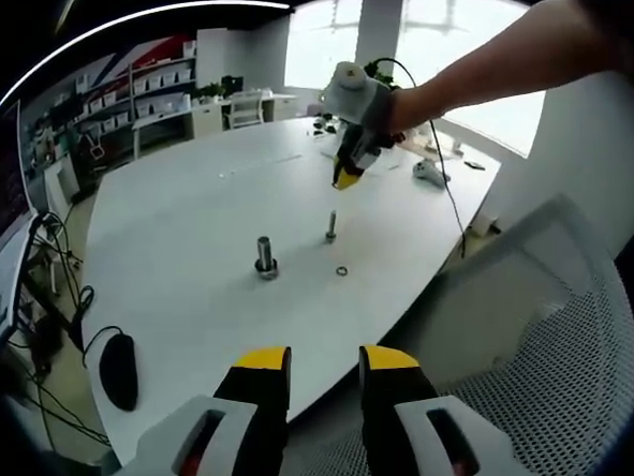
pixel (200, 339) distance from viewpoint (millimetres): 255
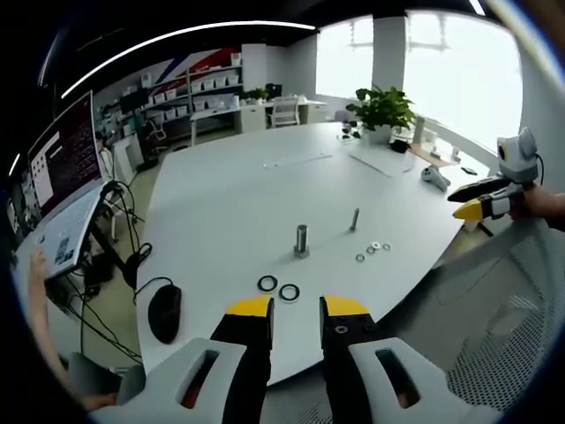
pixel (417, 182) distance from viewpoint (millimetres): 612
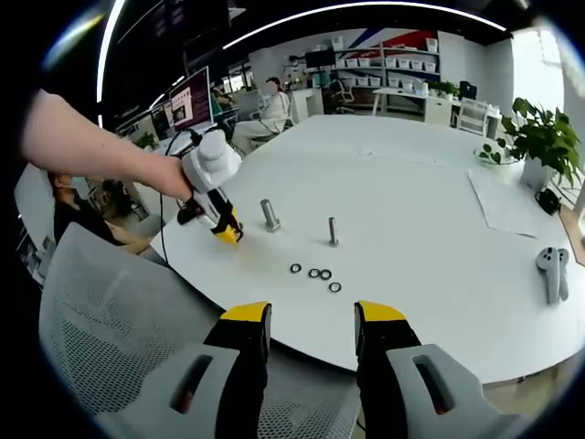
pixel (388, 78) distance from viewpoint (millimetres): 4299
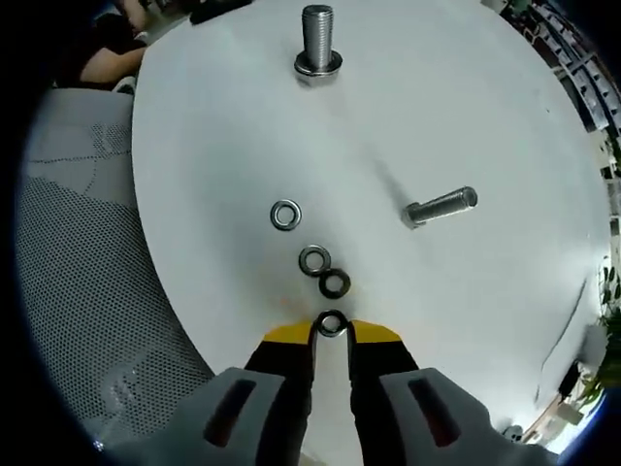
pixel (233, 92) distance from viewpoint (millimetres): 136
